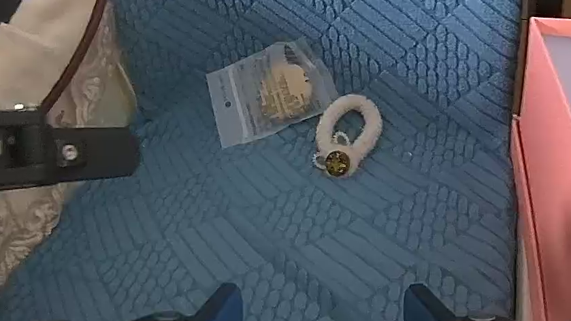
| the packet @ x=278, y=86 depth from viewpoint | 16.9 inches |
| the packet @ x=278, y=86 max extent | 4.3 inches |
